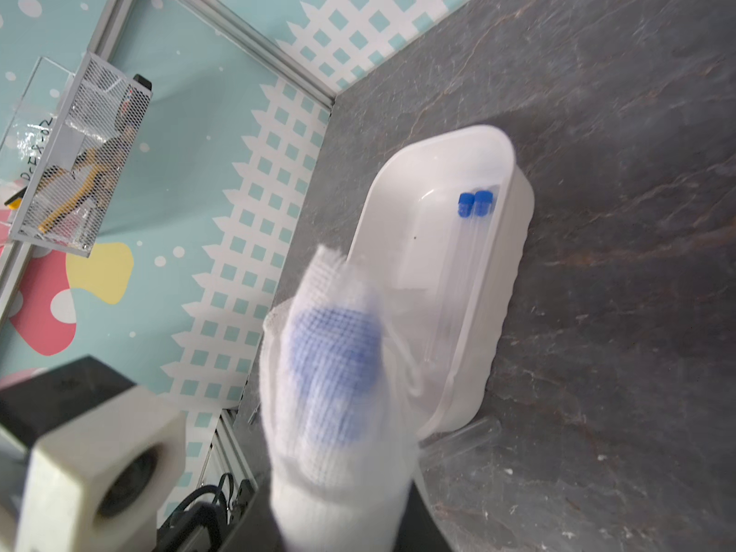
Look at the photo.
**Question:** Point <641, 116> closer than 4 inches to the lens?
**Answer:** nope

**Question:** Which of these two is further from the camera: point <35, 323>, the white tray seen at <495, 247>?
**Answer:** point <35, 323>

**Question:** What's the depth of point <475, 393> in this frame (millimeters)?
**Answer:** 250 millimeters

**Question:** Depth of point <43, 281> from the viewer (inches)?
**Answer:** 18.1 inches

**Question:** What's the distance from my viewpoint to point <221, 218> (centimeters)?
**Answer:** 63.2 centimeters

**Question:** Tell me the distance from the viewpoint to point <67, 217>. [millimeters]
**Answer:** 377 millimeters

